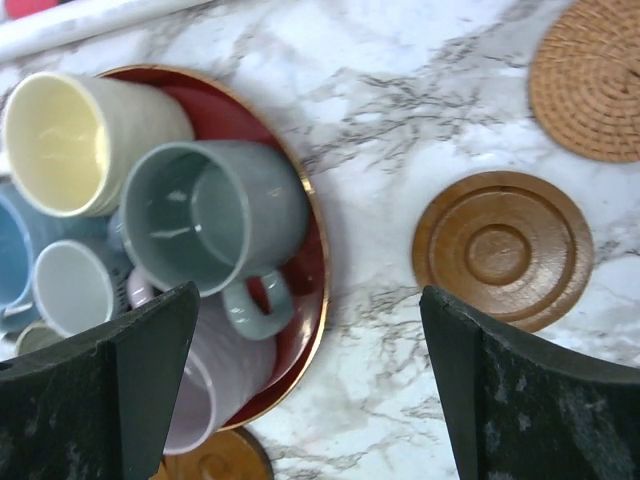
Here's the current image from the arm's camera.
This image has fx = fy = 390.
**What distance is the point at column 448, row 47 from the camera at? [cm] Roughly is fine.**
The depth is 25 centimetres.

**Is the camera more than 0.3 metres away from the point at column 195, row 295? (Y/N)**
N

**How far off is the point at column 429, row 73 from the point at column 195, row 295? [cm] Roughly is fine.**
Around 21 centimetres.

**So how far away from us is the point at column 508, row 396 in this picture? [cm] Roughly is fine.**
Roughly 8 centimetres from the viewpoint.

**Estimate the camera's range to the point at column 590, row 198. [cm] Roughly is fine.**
Estimated at 24 centimetres.

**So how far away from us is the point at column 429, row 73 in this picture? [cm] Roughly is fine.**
I'd estimate 26 centimetres.

